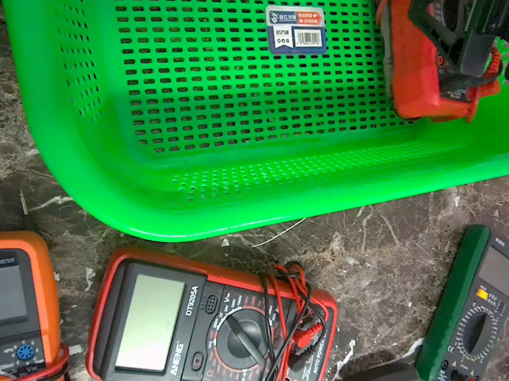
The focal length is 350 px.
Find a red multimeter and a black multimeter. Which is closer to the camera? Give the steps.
Red multimeter: pixel (189, 328), depth ≈ 24.8 cm
Black multimeter: pixel (490, 263), depth ≈ 37.4 cm
Depths: 24.8 < 37.4
Closer to the camera: red multimeter
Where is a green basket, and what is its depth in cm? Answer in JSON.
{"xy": [196, 136], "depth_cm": 26.0}
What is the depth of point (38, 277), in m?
0.203
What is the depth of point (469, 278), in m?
0.364
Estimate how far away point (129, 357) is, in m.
0.236
